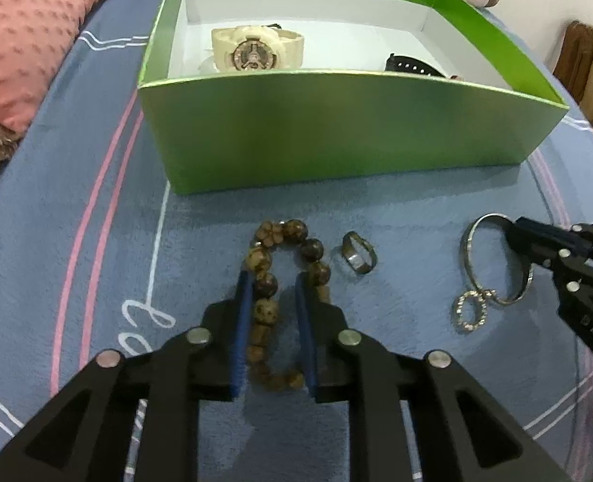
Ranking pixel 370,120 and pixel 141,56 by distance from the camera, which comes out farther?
Pixel 141,56
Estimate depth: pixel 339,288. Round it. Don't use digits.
Fourteen centimetres
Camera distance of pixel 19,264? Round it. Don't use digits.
Eleven centimetres
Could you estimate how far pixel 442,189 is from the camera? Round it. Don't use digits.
Seventeen centimetres
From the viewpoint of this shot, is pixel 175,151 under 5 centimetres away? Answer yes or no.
No
